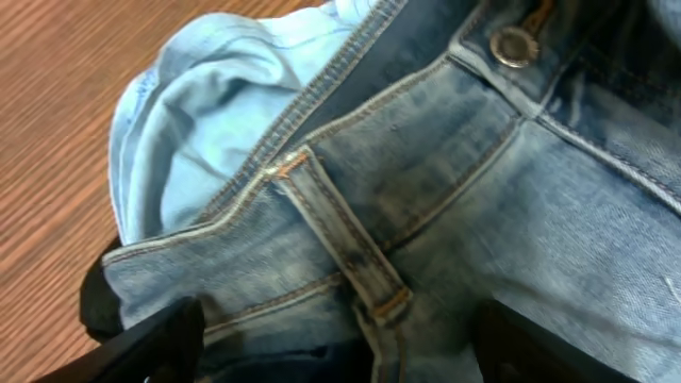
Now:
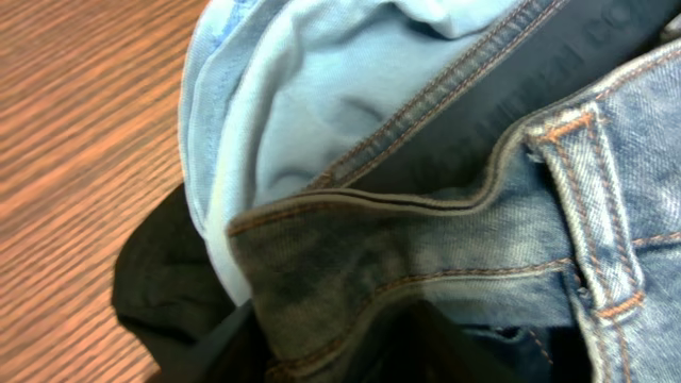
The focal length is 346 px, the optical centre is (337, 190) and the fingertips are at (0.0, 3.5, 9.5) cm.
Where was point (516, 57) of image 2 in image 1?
[332, 100]
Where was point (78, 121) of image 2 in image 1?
[52, 191]
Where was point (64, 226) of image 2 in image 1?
[49, 267]
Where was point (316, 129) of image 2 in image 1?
[207, 175]
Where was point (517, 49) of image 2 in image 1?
[330, 95]
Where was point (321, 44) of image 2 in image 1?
[201, 111]
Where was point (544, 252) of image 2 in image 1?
[316, 268]
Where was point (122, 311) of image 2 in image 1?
[90, 325]
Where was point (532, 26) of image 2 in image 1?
[342, 75]
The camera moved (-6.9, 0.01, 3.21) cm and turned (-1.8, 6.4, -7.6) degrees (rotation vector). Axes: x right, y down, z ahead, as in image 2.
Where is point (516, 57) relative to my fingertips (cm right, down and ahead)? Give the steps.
In image 1: (332, 100)
Lens distortion: small
Corrected for the turn = (332, 100) rotated by (1.8, -6.4, 7.6) degrees = (306, 85)
Disparity in x = 306 − 516 = -210 px
Pixels from centre = 306 − 337 = -31 px
Depth = (focal length × move right − pixels from centre × move ahead) ÷ disparity = (346 × (-6.9) − (-31) × 3.21) ÷ (-210) = (-2387.4 − (-99.51)) ÷ (-210) = -2287.89 ÷ (-210) = 10.9 cm
Right of the camera = (x − centre x) × depth ÷ focal length = (516 − 337) × 10.9 ÷ 346 = 5.6 cm
Down from the camera = (y − centre y) × depth ÷ focal length = (57 − 190) × 10.9 ÷ 346 = -4.2 cm
From the fingertips = (right, down, depth) − fingertips = (5.6, -4.2, 10.9) − (0.0, 3.5, 9.5) = (5.6, -7.7, 1.4) cm
Between the fingers? no
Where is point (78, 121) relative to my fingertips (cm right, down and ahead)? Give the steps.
In image 1: (52, 191)
Lens distortion: small
Corrected for the turn = (52, 191) rotated by (1.8, -6.4, 7.6) degrees = (-17, 135)
Disparity in x = -17 − 78 = -95 px
Pixels from centre = -17 − 337 = -354 px
Depth = (focal length × move right − pixels from centre × move ahead) ÷ disparity = (346 × (-6.9) − (-354) × 3.21) ÷ (-95) = (-2387.4 − (-1136.34)) ÷ (-95) = -1251.06 ÷ (-95) = 13.2 cm
Right of the camera = (x − centre x) × depth ÷ focal length = (78 − 337) × 13.2 ÷ 346 = -9.9 cm
Down from the camera = (y − centre y) × depth ÷ focal length = (121 − 190) × 13.2 ÷ 346 = -2.6 cm
From the fingertips = (right, down, depth) − fingertips = (-9.9, -2.6, 13.2) − (0.0, 3.5, 9.5) = (-9.9, -6.1, 3.7) cm
Between the fingers? no
